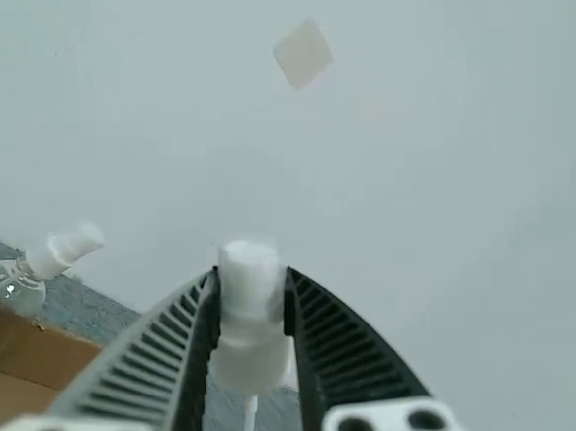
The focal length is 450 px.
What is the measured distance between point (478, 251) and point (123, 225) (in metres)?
0.47

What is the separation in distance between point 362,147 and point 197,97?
0.20 metres

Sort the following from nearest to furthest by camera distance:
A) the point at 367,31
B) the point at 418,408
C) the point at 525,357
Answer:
the point at 418,408 → the point at 367,31 → the point at 525,357

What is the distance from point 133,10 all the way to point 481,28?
0.36 meters

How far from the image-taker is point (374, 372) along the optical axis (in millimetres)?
92

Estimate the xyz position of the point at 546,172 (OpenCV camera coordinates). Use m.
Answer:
(0.338, -0.057, 0.597)

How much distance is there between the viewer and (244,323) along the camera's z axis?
135 mm

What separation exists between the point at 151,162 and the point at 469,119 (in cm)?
37.0

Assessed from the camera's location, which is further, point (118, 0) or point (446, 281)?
point (446, 281)

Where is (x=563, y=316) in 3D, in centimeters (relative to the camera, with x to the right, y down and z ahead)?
(38.3, 14.0, 63.5)

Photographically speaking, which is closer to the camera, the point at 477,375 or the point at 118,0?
the point at 118,0

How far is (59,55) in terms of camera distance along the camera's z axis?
36.9 centimetres

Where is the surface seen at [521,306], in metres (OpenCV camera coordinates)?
(0.331, 0.129, 0.648)

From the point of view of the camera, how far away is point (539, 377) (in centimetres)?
64.0

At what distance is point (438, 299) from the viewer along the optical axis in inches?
26.30

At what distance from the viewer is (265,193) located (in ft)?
1.65

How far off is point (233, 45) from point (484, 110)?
31.0cm

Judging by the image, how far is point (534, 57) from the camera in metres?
0.52

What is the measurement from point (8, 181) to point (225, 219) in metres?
0.21

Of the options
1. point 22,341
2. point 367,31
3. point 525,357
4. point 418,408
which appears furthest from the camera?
point 525,357

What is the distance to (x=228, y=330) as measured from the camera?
137mm

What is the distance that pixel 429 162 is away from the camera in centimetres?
55.2
